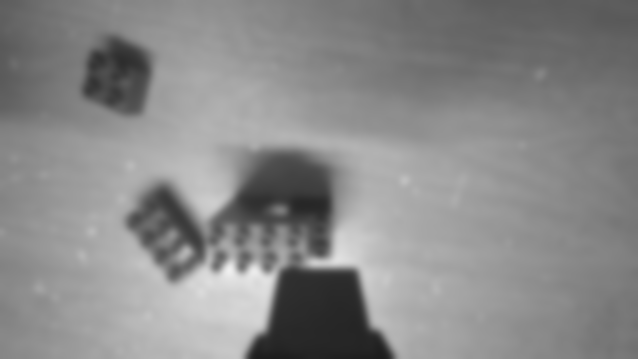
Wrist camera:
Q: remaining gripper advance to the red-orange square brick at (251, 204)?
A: Approximately 12.1 centimeters
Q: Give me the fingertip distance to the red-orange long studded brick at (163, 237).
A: Approximately 16.3 centimeters
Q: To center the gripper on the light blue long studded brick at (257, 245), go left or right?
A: Left
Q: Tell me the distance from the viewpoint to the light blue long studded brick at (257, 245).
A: Approximately 16.9 centimeters
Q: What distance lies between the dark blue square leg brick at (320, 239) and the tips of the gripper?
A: Approximately 9.4 centimeters
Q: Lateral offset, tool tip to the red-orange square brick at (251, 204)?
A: Left: 4.5 centimeters
